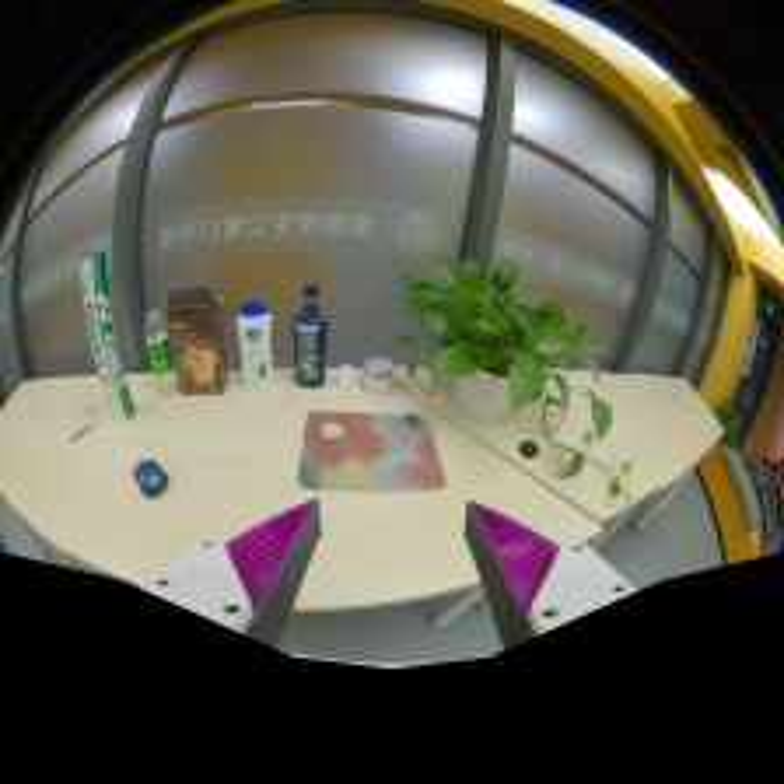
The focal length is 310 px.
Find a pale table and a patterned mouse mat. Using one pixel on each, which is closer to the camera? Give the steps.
Pale table: pixel (246, 474), depth ≈ 46.7 cm
Patterned mouse mat: pixel (372, 446), depth ≈ 57.6 cm
Depths: 46.7 < 57.6
Closer to the camera: pale table
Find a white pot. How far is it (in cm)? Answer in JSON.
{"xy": [484, 397], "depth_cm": 65.1}
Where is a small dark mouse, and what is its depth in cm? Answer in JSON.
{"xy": [152, 474], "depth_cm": 37.3}
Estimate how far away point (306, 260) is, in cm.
72.2
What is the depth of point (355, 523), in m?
0.429
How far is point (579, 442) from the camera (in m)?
0.667
